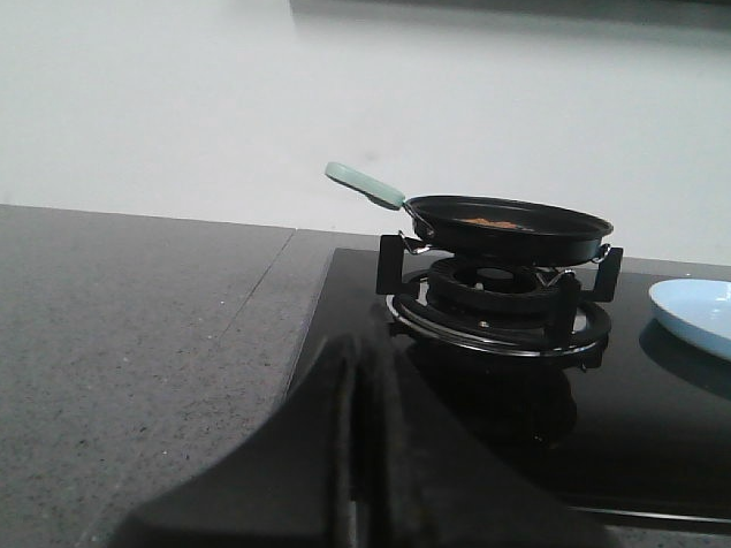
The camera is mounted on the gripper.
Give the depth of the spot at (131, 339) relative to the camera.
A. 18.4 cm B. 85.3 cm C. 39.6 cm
C
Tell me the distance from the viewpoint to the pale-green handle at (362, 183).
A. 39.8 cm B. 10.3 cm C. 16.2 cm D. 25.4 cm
A
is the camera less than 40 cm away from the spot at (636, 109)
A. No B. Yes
A
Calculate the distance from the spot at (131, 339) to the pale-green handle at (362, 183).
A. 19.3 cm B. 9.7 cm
A
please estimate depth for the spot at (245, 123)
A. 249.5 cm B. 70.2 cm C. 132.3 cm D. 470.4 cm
B
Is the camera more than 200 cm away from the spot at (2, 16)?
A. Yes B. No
B
